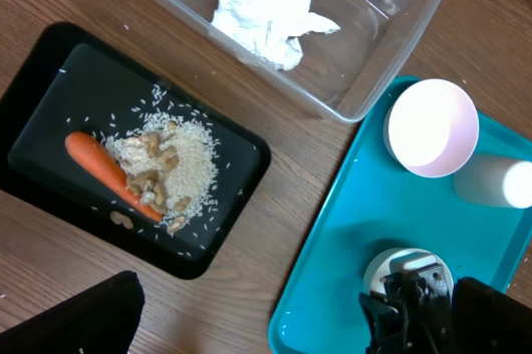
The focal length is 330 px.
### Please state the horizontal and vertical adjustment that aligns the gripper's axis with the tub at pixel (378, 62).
Right: 9.3 cm / up: 2.2 cm.

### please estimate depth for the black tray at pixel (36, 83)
35.7 cm.

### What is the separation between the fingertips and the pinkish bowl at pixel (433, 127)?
39.3 cm.

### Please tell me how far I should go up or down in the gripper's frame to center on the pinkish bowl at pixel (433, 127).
Down: 6.2 cm.

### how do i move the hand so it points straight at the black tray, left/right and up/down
Left: 29.1 cm / up: 0.6 cm.

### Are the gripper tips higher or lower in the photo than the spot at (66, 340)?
Higher.

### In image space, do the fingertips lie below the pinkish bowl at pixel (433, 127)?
Yes.

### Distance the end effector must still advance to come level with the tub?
33.0 cm.

